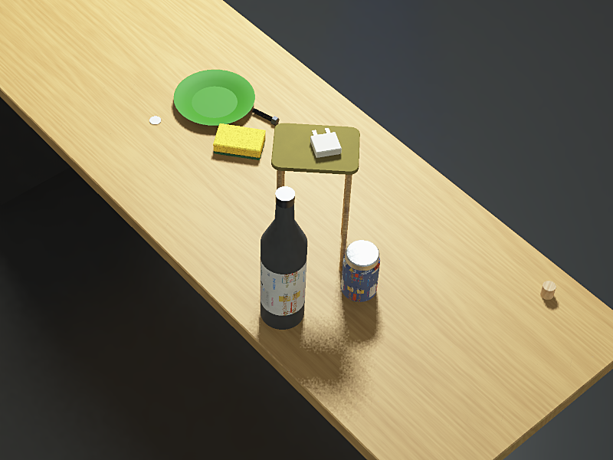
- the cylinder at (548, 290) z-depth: 7.1 feet
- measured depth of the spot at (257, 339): 6.9 feet
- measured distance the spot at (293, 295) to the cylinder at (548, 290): 1.5 feet
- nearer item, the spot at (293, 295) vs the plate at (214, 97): the spot at (293, 295)
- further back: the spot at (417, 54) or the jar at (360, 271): the spot at (417, 54)
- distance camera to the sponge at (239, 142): 7.7 feet
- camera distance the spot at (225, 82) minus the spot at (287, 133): 1.5 feet
